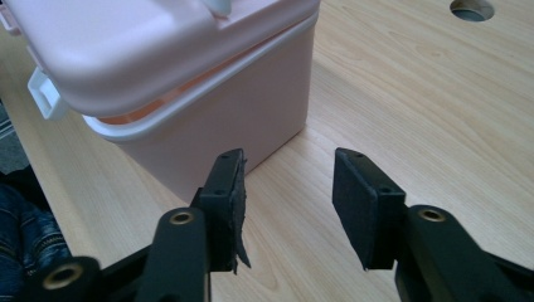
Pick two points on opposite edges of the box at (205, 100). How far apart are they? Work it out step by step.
Real span ≈ 20.2 cm
Edges: (35, 100), (306, 100)
Span in pixels = 306 - 35 = 271 px
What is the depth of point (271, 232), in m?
0.233
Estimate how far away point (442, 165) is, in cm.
24.8
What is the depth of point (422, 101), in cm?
28.4
